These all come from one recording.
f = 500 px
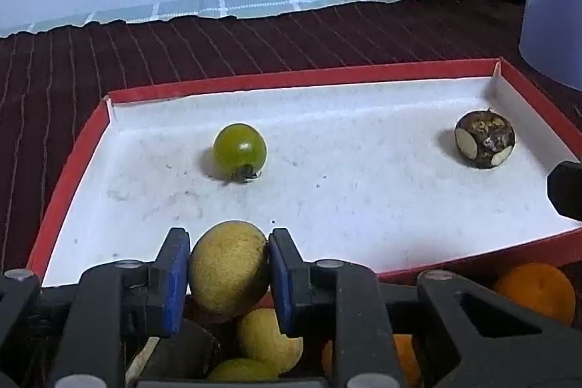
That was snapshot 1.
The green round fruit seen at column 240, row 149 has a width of 3.4 centimeters.
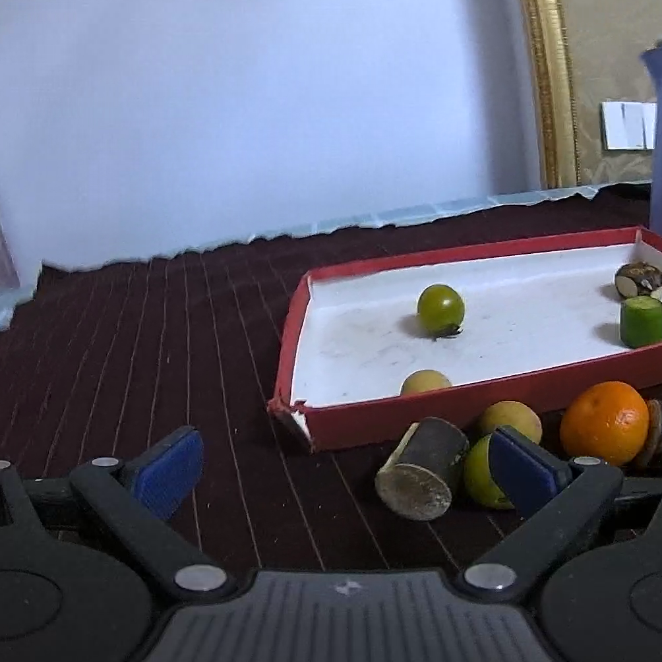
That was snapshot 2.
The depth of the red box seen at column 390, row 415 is 23.3 centimeters.
